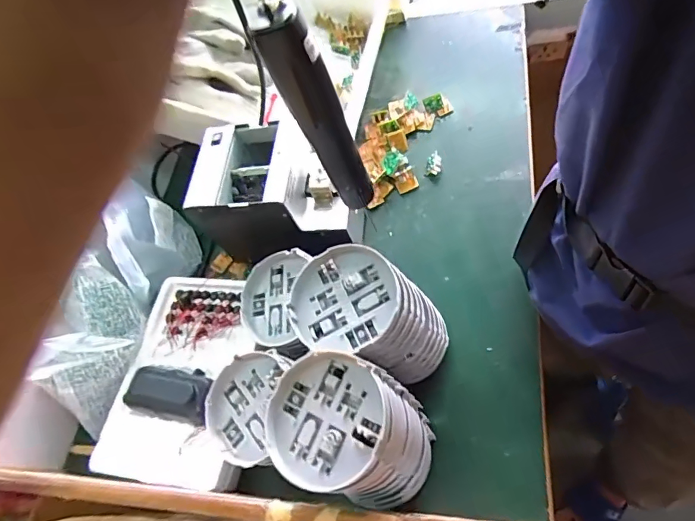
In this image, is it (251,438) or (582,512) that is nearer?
(251,438)

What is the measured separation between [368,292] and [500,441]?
226 mm

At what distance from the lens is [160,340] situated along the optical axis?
617mm

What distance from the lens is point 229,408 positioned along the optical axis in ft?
1.629

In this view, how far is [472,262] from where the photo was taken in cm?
59.0

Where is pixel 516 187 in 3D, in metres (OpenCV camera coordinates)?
(0.231, -0.100, 0.615)

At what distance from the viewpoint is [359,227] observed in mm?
657

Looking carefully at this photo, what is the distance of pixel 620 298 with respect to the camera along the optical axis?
0.363m

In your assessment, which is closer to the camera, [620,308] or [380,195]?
[620,308]

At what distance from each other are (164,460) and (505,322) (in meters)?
0.418

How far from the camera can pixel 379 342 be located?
40.9cm

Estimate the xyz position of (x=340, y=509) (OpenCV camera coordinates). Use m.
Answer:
(-0.005, 0.201, 0.378)

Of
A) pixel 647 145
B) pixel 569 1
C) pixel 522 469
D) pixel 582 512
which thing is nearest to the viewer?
pixel 647 145

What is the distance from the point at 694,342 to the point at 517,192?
31.4cm

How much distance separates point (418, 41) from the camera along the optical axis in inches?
31.91

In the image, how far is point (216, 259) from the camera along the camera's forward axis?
695mm

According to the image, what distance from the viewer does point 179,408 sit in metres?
0.538

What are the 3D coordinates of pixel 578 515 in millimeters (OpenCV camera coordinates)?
(527, 583, 1017)

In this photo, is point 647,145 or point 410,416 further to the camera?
point 410,416

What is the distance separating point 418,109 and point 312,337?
0.443 meters

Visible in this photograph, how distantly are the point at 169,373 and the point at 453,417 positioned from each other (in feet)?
1.081

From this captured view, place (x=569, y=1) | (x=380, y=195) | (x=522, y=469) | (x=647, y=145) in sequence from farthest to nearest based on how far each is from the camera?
(x=569, y=1) > (x=380, y=195) > (x=522, y=469) > (x=647, y=145)

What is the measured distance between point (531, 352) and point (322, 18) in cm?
65.3
